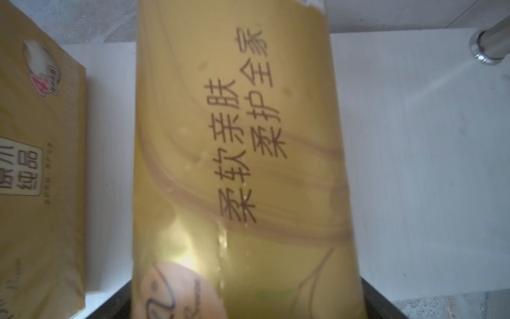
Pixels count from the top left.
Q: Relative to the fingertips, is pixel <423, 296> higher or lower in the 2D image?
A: lower
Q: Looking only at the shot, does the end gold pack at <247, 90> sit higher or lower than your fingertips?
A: higher
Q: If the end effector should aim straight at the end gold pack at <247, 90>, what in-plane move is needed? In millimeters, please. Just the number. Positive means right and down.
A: [-1, -83]
